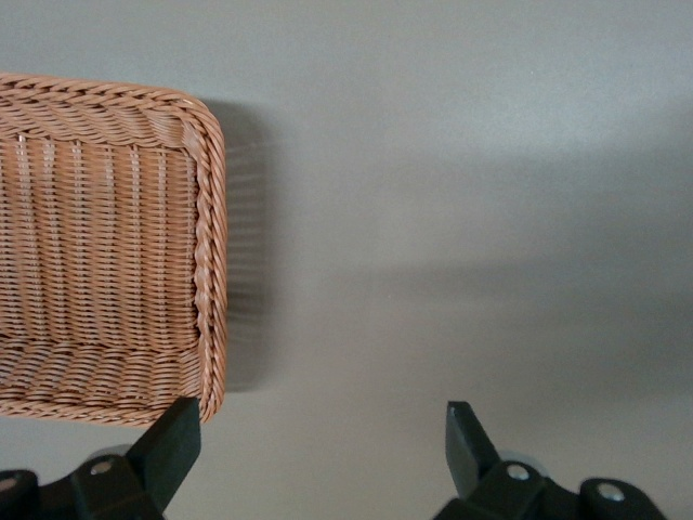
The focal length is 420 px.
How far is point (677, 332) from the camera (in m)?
0.38
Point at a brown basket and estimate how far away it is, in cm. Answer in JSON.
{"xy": [114, 206], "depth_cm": 33.4}
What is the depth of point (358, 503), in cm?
41.7
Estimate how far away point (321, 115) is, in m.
0.33
